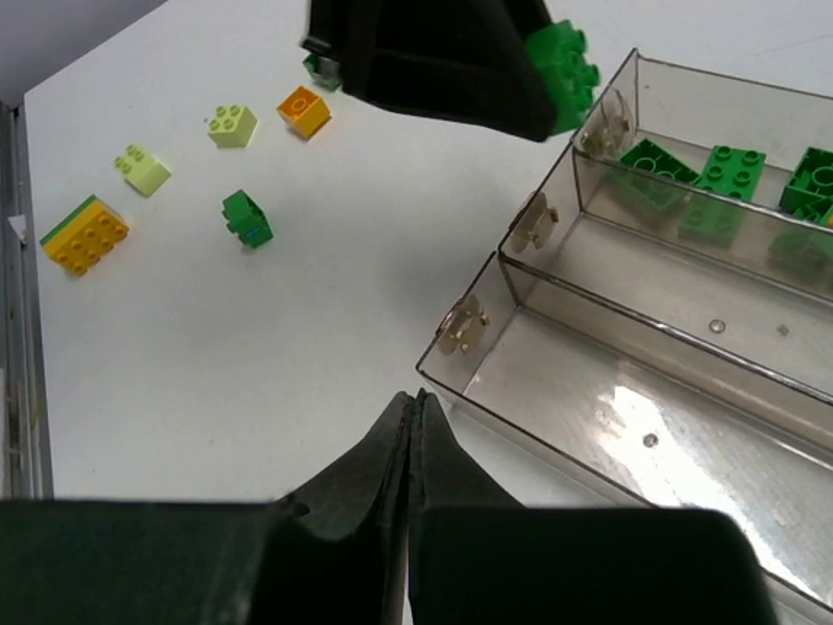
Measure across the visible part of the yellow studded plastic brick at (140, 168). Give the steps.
Physical size ≈ 3.2 cm
Endpoints: (128, 182), (152, 157)
Apparent size = √((152 - 128)² + (182 - 157)²) = 35 px
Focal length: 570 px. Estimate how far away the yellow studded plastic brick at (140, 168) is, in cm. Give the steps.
Depth = focal length · physical size / apparent size = 570 · 3.2 / 35 = 52.1 cm
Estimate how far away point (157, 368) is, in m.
0.442
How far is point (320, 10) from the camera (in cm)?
20.2
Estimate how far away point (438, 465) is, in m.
0.096
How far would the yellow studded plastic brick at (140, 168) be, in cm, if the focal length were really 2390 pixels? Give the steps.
Depth = focal length · physical size / apparent size = 2390 · 3.2 / 35 = 218.5 cm
